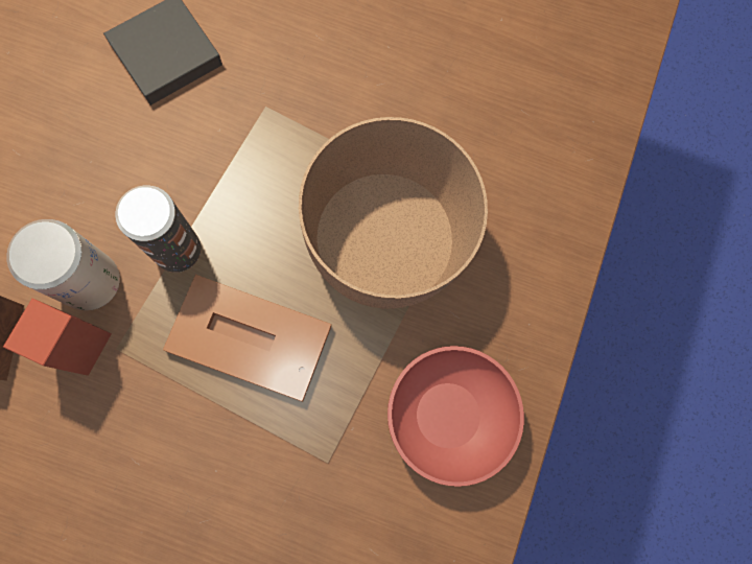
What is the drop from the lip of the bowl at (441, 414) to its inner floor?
4.7 centimeters.
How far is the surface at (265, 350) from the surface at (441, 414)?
19.7 centimeters.
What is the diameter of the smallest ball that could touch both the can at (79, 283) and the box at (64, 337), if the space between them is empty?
0.8 centimeters.
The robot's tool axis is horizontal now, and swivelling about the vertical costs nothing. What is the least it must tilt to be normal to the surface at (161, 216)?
89°.
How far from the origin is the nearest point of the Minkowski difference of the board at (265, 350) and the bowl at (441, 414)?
8.5 centimeters.
